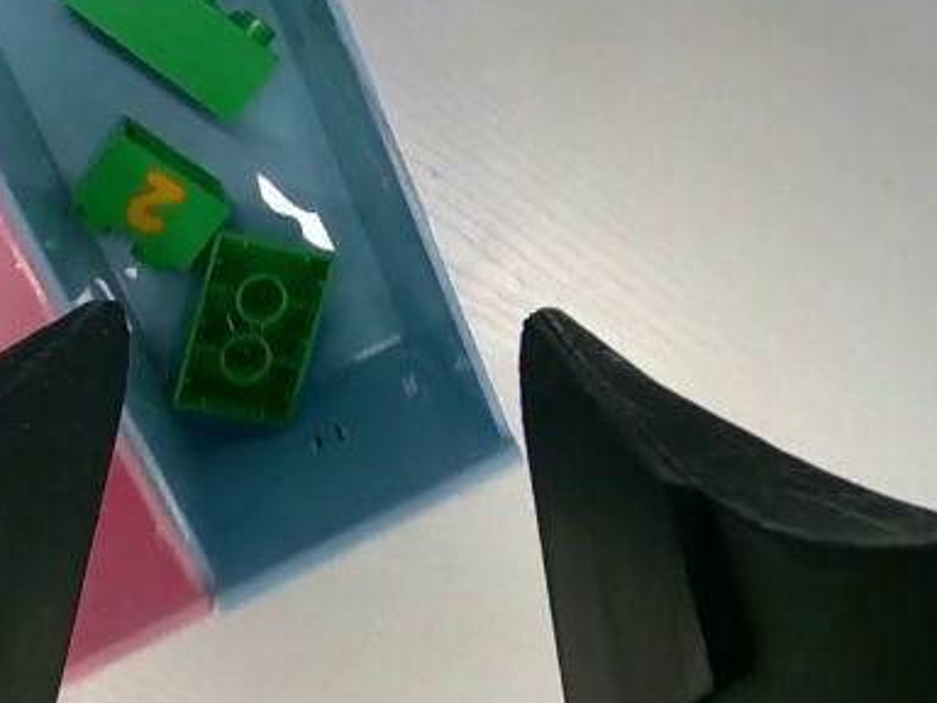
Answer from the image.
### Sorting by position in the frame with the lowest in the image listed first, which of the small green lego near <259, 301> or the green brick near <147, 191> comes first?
the small green lego

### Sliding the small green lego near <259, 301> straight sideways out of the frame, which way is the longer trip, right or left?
right

